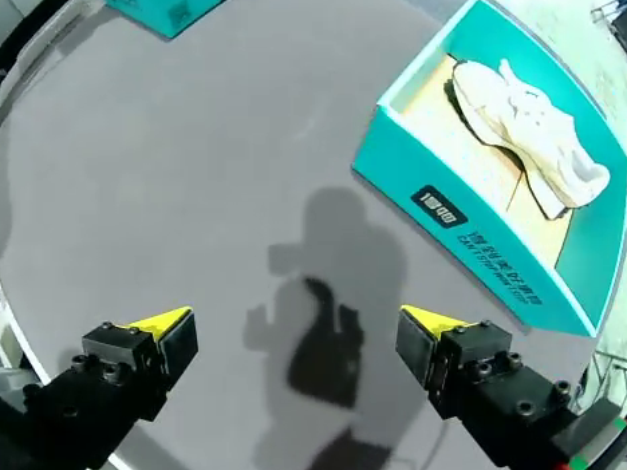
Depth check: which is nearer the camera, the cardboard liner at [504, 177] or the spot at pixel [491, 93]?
The spot at pixel [491, 93].
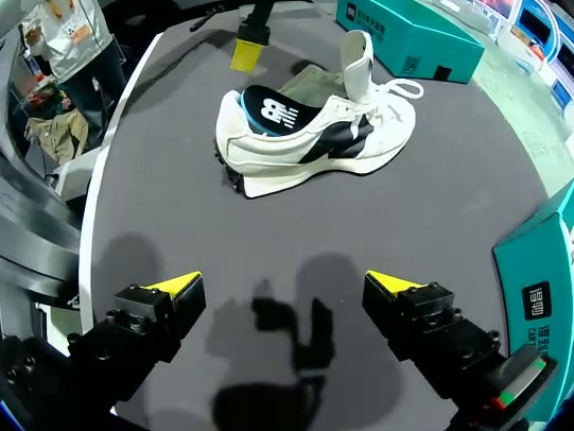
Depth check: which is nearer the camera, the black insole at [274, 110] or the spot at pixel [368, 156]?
The black insole at [274, 110].
